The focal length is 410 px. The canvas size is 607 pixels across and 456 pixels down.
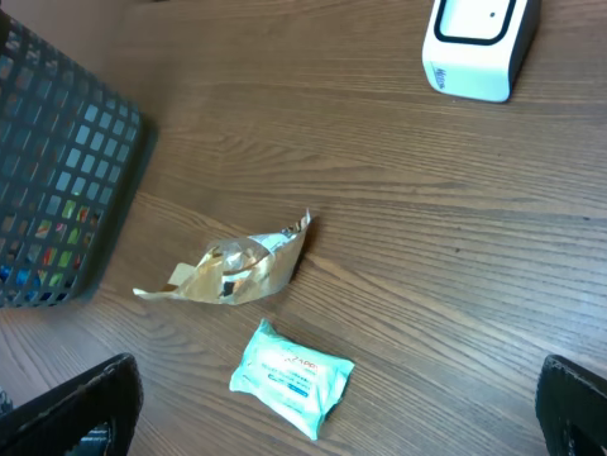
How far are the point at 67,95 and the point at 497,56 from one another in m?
0.55

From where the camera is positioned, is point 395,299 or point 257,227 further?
point 257,227

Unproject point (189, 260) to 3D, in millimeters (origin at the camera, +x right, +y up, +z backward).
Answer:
(-162, -46, -604)

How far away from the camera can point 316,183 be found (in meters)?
0.51

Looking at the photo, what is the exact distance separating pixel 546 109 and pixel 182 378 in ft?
1.74

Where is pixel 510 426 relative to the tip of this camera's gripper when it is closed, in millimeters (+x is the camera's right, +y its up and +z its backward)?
(166, -132, -235)

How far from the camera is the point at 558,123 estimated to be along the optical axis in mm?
368

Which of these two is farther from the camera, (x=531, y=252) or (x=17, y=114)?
(x=17, y=114)

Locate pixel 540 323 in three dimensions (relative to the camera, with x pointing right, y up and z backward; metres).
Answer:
(0.204, -0.082, -0.336)

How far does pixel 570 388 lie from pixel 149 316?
61.7 centimetres

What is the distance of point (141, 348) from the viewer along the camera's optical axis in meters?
0.61

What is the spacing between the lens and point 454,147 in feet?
1.38

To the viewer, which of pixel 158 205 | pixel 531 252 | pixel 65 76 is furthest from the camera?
pixel 158 205

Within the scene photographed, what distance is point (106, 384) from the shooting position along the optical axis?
0.282 feet

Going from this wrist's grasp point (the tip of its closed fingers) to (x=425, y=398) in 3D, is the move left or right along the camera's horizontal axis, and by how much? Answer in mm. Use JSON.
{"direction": "right", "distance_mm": 107}

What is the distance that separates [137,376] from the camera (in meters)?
0.10

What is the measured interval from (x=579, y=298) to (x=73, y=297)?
69.2 centimetres

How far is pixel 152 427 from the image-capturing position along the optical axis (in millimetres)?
560

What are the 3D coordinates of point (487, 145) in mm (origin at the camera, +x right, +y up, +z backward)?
(187, 84, -401)

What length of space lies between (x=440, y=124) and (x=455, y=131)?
0.064 feet

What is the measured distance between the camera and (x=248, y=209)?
1.852ft

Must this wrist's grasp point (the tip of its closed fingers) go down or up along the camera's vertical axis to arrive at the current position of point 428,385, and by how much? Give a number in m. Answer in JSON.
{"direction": "down", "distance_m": 0.113}

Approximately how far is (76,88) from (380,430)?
586 millimetres

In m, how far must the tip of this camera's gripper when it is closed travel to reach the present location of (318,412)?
0.35

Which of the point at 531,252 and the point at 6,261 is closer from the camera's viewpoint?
the point at 531,252

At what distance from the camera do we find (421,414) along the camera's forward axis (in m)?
0.37

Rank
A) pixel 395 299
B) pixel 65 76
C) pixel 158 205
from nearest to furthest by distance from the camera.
pixel 395 299, pixel 65 76, pixel 158 205
